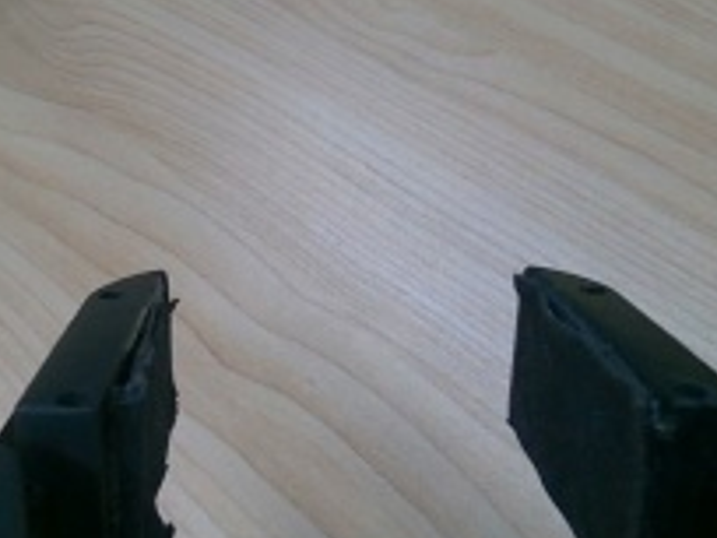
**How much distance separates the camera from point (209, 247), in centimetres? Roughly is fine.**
Its depth is about 22 cm.

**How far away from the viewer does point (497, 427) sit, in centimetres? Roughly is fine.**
It's 18 cm away.

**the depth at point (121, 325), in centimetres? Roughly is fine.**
About 9 cm from the camera.

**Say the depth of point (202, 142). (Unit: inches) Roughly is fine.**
Estimated at 9 in.

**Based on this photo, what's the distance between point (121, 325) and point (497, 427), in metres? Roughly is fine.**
Estimated: 0.11 m.

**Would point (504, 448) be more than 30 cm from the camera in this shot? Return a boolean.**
False

